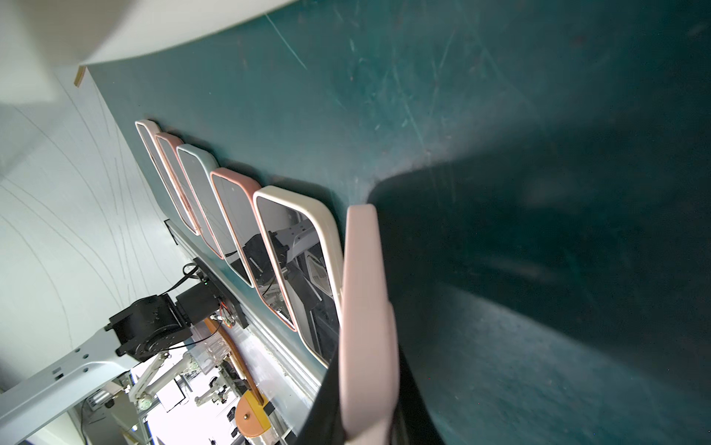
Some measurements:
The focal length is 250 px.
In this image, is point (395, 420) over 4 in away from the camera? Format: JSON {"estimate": false}
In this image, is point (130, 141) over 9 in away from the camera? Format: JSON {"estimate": true}
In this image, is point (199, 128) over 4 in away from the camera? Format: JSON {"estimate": true}
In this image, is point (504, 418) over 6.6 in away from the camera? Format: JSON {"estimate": false}
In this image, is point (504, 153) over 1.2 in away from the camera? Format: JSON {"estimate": true}
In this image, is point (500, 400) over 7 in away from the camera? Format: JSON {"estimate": false}
